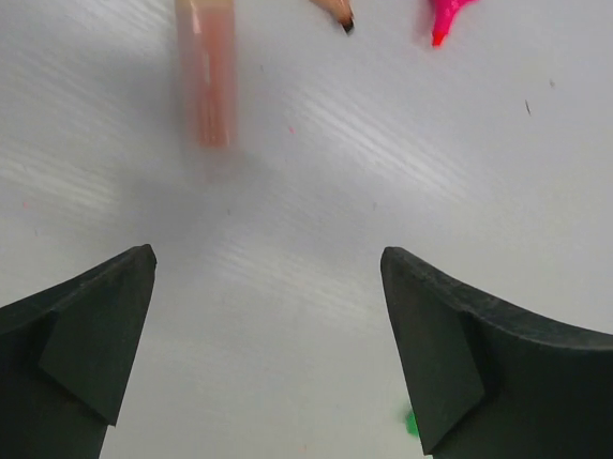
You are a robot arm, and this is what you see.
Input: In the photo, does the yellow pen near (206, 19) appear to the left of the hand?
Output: yes
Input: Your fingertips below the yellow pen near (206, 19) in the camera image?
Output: yes
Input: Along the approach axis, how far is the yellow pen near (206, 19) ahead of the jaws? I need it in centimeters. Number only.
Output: 8.7
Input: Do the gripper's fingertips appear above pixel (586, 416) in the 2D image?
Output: yes
